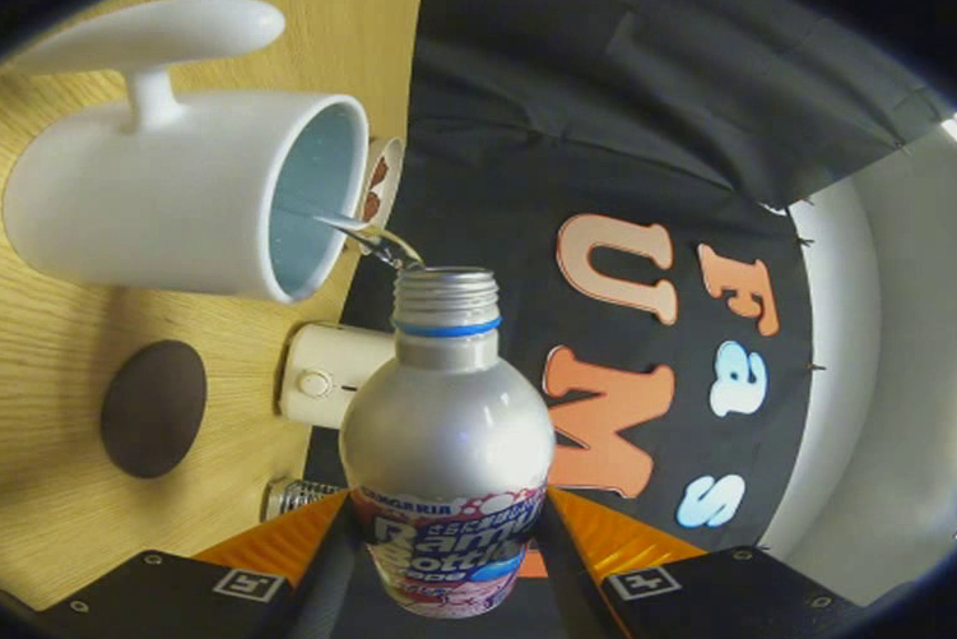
[INFO] width (the silver bottle located at <445, 430>): 6.0 cm
